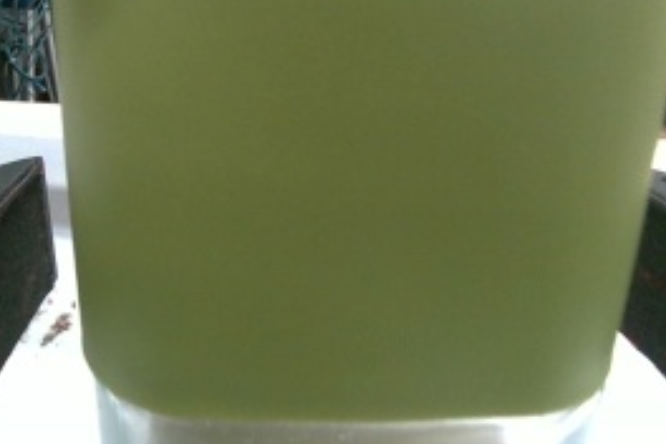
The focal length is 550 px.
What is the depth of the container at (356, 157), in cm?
4.2
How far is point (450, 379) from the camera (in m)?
0.046
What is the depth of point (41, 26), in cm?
223.9
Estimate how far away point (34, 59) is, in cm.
221.5
